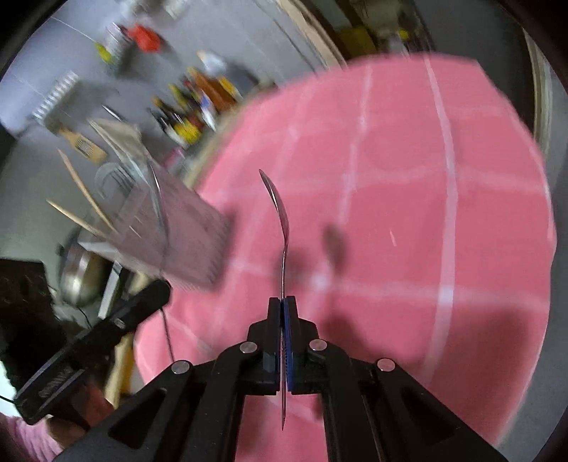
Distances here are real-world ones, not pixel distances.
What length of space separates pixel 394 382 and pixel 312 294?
0.374ft

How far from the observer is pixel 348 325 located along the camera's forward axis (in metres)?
0.14

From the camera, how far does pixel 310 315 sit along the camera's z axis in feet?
0.55

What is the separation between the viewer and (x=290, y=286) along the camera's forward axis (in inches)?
7.53

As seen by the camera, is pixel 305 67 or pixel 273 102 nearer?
pixel 273 102

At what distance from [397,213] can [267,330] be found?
0.433 ft

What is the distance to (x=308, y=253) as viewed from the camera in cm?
19.6

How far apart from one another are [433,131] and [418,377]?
0.703ft

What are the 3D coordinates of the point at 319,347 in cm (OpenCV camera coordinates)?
(1.6, 4.1, 8.4)

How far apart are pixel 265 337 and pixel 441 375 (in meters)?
0.11

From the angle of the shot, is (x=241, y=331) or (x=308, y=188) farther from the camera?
(x=308, y=188)

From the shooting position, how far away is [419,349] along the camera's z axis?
4.11 inches

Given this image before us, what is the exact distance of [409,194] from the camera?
151 millimetres

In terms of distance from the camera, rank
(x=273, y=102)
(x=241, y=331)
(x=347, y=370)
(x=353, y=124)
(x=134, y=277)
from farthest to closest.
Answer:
1. (x=134, y=277)
2. (x=273, y=102)
3. (x=353, y=124)
4. (x=241, y=331)
5. (x=347, y=370)

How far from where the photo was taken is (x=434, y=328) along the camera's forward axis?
103 mm

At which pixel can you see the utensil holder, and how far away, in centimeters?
(184, 227), 24.1 centimeters

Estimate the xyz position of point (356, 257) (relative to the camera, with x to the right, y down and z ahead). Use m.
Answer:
(0.060, 0.008, 0.164)

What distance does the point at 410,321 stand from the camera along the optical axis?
11.5 centimetres

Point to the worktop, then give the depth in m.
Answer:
(408, 213), 0.147 m
